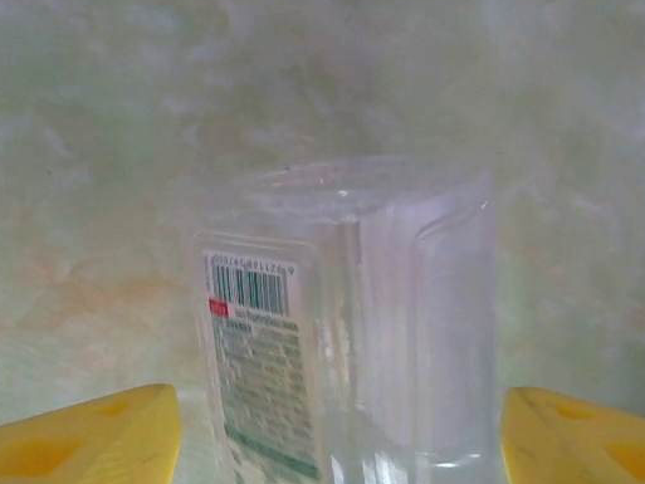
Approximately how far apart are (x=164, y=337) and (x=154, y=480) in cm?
6.0

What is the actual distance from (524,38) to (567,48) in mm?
19

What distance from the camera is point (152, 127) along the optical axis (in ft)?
0.447

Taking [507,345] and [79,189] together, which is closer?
[79,189]

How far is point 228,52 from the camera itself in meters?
0.140

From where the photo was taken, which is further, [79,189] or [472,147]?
[472,147]

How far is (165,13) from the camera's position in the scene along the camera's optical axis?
0.133m

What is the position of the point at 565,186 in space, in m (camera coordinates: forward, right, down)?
(0.182, 0.091, -0.021)

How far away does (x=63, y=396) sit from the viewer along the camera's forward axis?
13.8 centimetres

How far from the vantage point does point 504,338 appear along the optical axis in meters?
0.182

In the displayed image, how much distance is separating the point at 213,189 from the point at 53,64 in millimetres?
51

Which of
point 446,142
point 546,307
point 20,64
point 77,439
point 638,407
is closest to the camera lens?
point 77,439

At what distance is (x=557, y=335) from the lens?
190 millimetres

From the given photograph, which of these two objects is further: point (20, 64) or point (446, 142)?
point (446, 142)

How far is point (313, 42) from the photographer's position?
146 mm

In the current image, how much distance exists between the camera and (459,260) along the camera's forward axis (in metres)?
0.168

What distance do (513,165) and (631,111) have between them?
59 mm

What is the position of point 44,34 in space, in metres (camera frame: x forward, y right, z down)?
(0.125, -0.071, -0.053)

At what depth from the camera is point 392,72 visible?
0.155 m

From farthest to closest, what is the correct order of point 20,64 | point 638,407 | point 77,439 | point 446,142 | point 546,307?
point 638,407
point 546,307
point 446,142
point 20,64
point 77,439

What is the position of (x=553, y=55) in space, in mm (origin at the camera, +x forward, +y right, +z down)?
(173, 84, -67)

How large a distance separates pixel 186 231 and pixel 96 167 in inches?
1.16

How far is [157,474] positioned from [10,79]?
10.2cm
